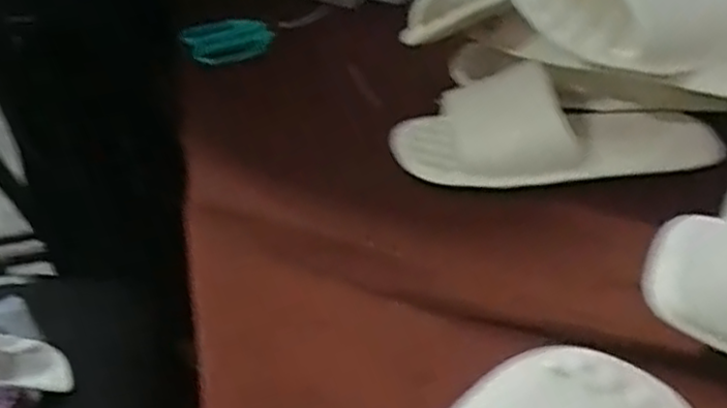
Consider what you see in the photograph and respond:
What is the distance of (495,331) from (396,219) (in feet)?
0.399

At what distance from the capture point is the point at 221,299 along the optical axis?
47.2 cm

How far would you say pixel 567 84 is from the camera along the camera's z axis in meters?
0.612

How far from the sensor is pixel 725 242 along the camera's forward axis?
42.8 centimetres

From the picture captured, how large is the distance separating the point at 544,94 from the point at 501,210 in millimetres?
90

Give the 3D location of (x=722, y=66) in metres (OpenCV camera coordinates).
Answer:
(0.246, -0.094, 0.523)

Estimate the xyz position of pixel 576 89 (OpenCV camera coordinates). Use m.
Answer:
(0.173, -0.093, 0.616)

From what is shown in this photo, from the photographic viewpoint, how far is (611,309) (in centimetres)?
45.2

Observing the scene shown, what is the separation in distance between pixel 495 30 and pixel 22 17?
0.777 m

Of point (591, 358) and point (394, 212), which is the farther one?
point (394, 212)

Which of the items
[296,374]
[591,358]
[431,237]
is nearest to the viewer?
[591,358]

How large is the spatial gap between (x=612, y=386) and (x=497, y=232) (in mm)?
146

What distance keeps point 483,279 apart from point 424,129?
152 mm

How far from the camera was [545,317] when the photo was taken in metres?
0.447

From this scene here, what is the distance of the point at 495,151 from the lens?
1.785ft

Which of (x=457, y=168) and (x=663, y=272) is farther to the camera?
(x=457, y=168)

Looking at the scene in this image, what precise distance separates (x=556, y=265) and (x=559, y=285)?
0.017 meters

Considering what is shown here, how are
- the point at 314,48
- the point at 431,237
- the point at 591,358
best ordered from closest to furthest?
the point at 591,358 → the point at 431,237 → the point at 314,48

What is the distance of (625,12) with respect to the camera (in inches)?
19.98

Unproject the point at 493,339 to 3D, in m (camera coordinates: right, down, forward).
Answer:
(0.075, 0.078, 0.438)

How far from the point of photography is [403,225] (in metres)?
0.523

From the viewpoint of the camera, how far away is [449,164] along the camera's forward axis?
549 millimetres
